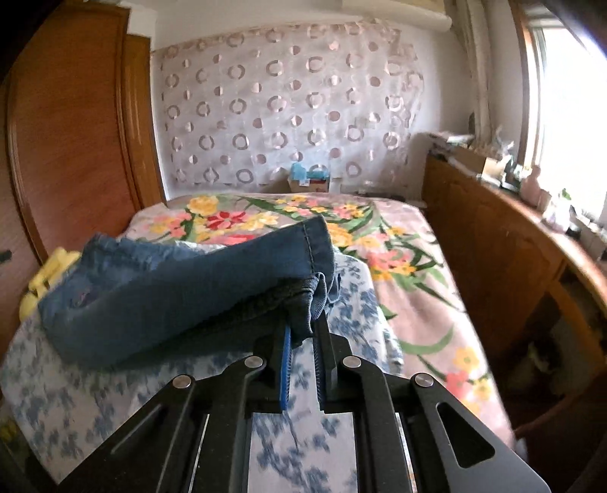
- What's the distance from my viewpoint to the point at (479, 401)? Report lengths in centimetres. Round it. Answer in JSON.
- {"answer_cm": 37}
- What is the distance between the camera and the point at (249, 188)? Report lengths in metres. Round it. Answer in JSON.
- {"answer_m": 2.02}
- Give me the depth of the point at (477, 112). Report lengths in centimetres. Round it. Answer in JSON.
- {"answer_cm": 117}
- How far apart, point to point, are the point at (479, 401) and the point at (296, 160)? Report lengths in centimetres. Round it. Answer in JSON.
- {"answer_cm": 194}
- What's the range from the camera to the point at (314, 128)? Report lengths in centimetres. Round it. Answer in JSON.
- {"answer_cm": 171}
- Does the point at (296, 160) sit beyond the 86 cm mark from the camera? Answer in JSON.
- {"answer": true}
